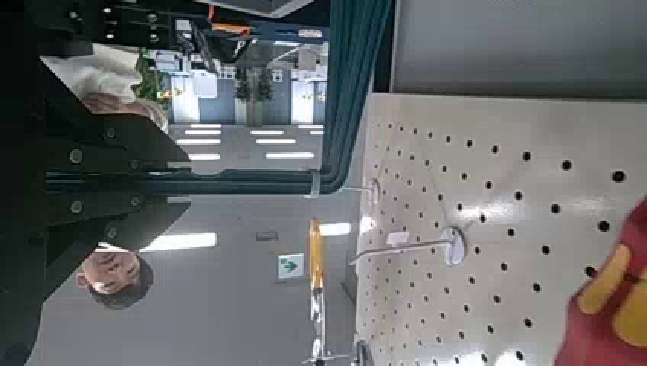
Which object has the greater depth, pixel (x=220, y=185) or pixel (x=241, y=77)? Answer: pixel (x=241, y=77)
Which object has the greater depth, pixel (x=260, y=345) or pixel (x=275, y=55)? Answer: pixel (x=275, y=55)
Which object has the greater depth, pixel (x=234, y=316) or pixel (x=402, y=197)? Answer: pixel (x=234, y=316)
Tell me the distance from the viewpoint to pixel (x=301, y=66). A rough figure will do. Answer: 5.3 m
